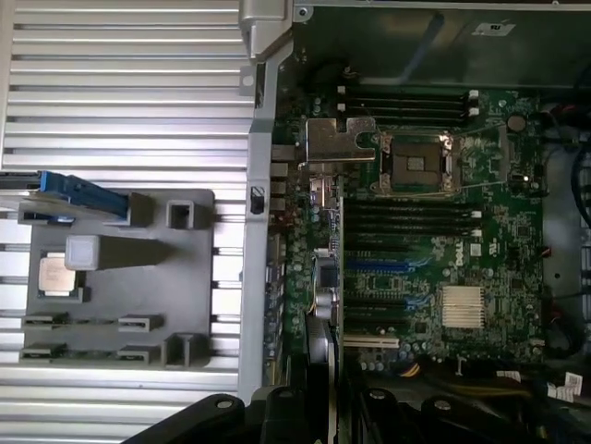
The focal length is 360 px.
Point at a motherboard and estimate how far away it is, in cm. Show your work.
Position in the image: (444, 252)
Endpoints: (282, 231), (541, 223)
Span in the image = sqrt((541 - 282)**2 + (231 - 223)**2) = 259 px
True span ~ 29.1 cm
Distance from the camera = focal length * true span / span in the image = 360 * 29.1 / 259 = 40.4 cm
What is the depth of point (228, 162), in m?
0.44
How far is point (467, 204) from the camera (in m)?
0.40
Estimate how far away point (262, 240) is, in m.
0.26
